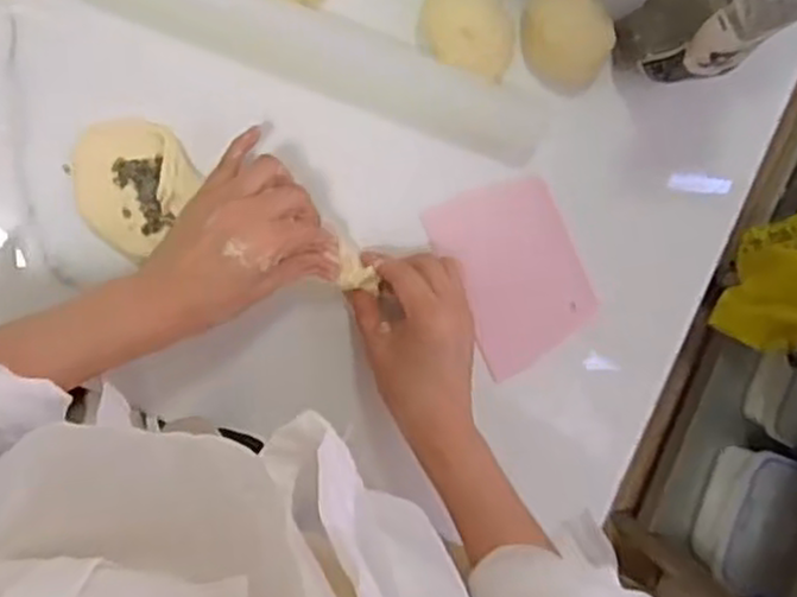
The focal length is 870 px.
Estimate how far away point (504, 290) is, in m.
0.600
